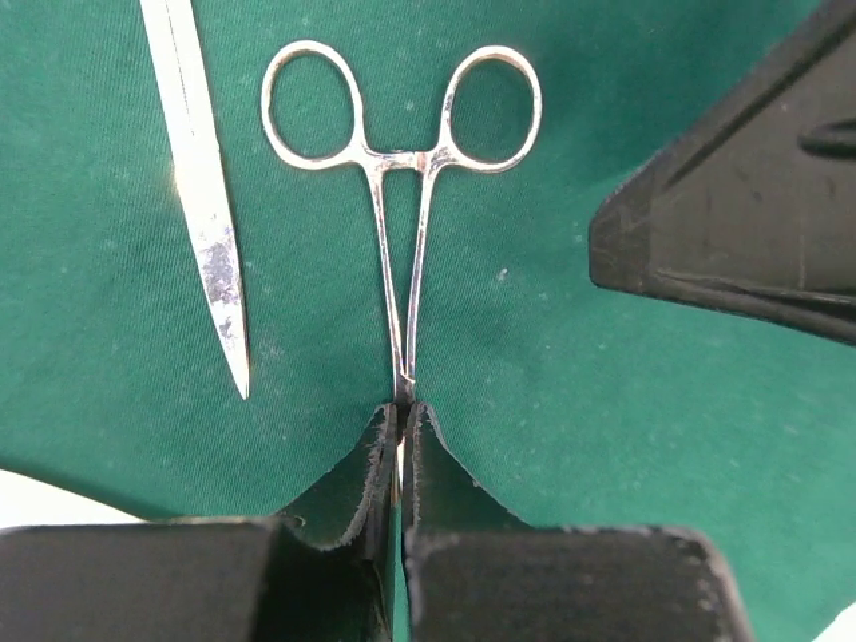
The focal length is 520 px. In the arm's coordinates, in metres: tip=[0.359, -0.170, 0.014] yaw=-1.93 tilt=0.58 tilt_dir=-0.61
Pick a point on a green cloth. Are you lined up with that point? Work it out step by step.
Green cloth: at (595, 407)
Where the gripper would land: (407, 411)
Gap right in the picture: about 0.058 m
Gap up in the picture: about -0.004 m
Picture right, in the arm's axes = (cos(yaw), sin(yaw)) = (cos(-1.93), sin(-1.93)) = (-0.352, -0.936)
Picture up, in the arm's axes = (-sin(yaw), cos(yaw)) = (0.936, -0.352)
Move = gap right * picture right + gap up * picture up = 0.058 * (-0.352, -0.936) + (-0.004) * (0.936, -0.352) = (-0.024, -0.053) m
Target = tip + move = (0.359, -0.170) + (-0.024, -0.053) = (0.335, -0.223) m
Distance to move = sqrt((-0.024)^2 + (-0.053)^2) = 0.058 m
Lined up (within 0.02 m)? 0.058 >= 0.02, so no
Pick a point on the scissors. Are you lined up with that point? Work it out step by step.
Scissors: at (447, 154)
Where the gripper would land: (407, 411)
Gap right in the picture: about 0.009 m
Gap up in the picture: about 0.070 m
Picture right, in the arm's axes = (cos(yaw), sin(yaw)) = (cos(-1.93), sin(-1.93)) = (-0.352, -0.936)
Picture up, in the arm's axes = (-sin(yaw), cos(yaw)) = (0.936, -0.352)
Move = gap right * picture right + gap up * picture up = 0.009 * (-0.352, -0.936) + 0.070 * (0.936, -0.352) = (0.062, -0.033) m
Target = tip + move = (0.359, -0.170) + (0.062, -0.033) = (0.421, -0.203) m
Distance to move = sqrt(0.062^2 + (-0.033)^2) = 0.070 m
Lined up (within 0.02 m)? 0.070 >= 0.02, so no
